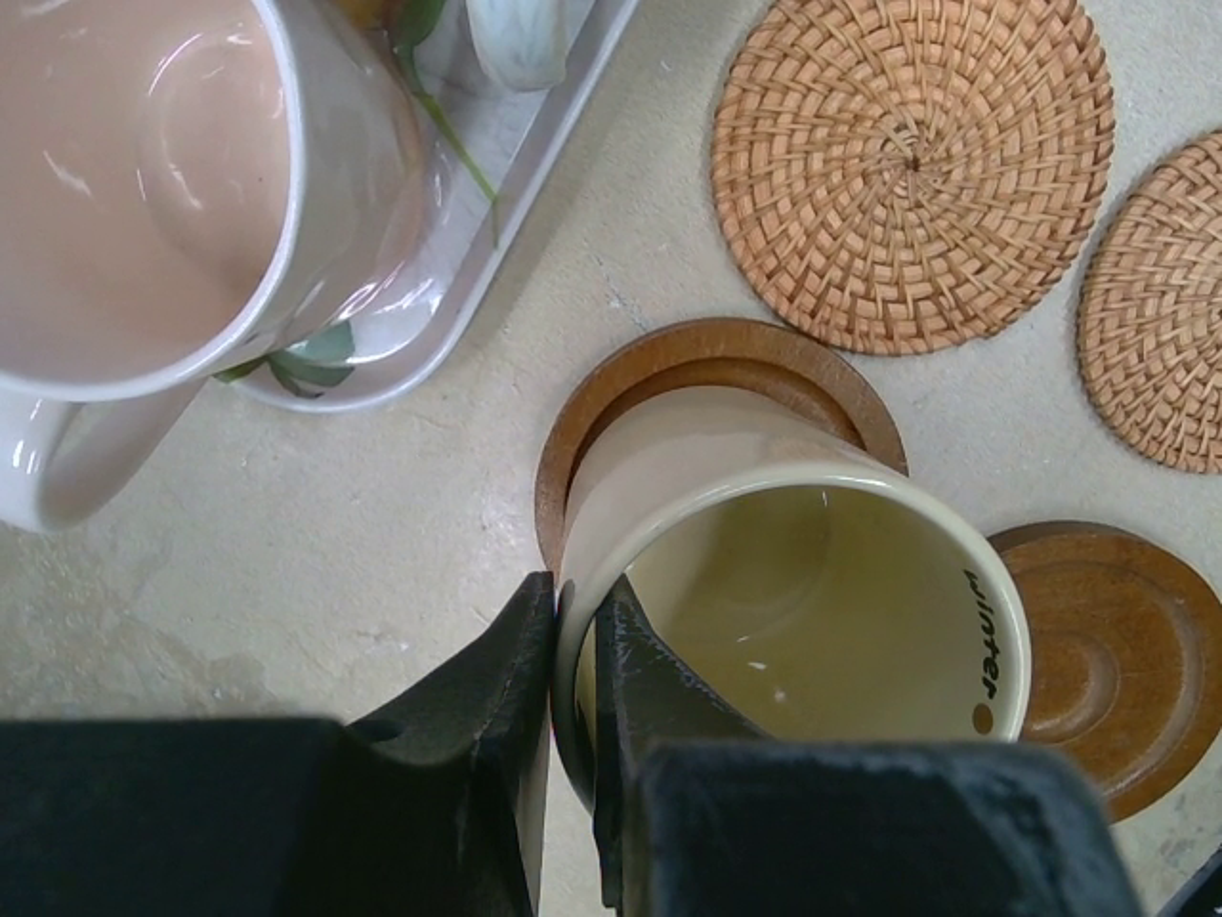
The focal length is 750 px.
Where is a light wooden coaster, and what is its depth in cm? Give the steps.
Pixel: (913, 148)
Edges: (713, 177), (1106, 177)
Size in the image = 1106 - 713 = 393 px
Real size ≈ 10.7 cm
Depth = focal length * real size / size in the image = 750 * 10.7 / 393 = 20.4 cm
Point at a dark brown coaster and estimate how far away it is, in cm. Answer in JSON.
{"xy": [1127, 621], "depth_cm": 22.9}
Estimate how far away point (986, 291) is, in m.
0.208
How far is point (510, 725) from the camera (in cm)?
7.5
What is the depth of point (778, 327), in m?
0.206
